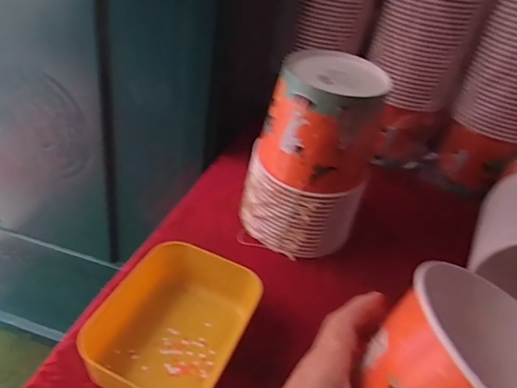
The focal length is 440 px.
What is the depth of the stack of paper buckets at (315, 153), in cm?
59.4
